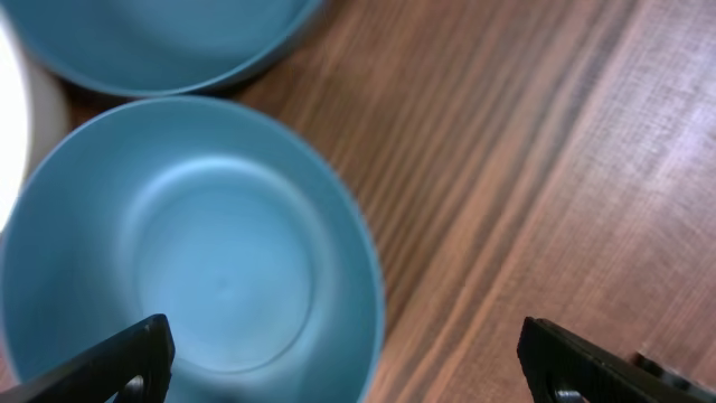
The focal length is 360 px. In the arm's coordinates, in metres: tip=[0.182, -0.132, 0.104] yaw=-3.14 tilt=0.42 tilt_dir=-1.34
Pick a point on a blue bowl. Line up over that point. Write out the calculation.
Blue bowl: at (135, 48)
Where the gripper would land: (371, 273)
Offset right in the image: about -0.146 m
Offset up in the image: about 0.123 m
Image right, in the arm's axes = (cos(yaw), sin(yaw)) = (cos(-3.14), sin(-3.14)) = (-1.000, -0.002)
Image up, in the arm's axes = (-sin(yaw), cos(yaw)) = (0.002, -1.000)
Move = offset right * image right + offset up * image up = -0.146 * (-1.000, -0.002) + 0.123 * (0.002, -1.000) = (0.146, -0.123) m
Goal = tip + move = (0.182, -0.132) + (0.146, -0.123) = (0.328, -0.255) m
Distance to move = sqrt(0.146^2 + (-0.123)^2) = 0.191 m
Lined up to begin with (within 0.02 m)? 0.191 >= 0.02, so no
